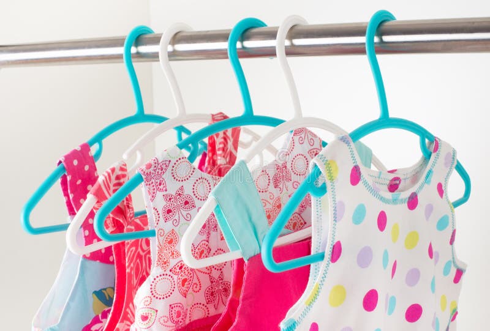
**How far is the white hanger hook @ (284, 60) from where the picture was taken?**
about 33.7 inches

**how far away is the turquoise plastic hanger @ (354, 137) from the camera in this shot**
about 31.6 inches

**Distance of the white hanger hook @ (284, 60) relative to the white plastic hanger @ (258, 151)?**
about 4.1 inches

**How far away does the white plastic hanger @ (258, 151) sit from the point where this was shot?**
about 31.5 inches

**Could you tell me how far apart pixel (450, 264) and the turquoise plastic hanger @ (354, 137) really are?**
about 7.4 inches

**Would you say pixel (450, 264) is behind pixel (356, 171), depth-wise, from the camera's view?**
yep

